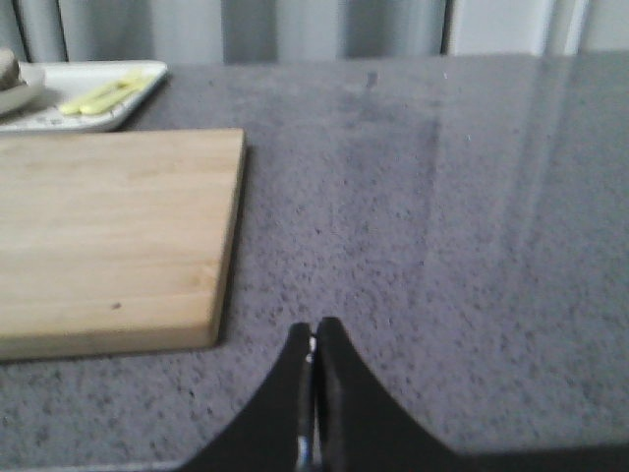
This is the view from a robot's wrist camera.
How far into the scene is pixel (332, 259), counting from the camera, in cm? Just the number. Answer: 26.3
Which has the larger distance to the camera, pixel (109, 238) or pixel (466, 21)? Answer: pixel (466, 21)
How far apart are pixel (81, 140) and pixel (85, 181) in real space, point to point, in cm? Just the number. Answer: 8.4
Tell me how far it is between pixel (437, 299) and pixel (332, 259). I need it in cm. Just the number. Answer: 6.0
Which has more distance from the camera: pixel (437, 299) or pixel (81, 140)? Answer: pixel (81, 140)
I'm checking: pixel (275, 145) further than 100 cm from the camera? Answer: No.
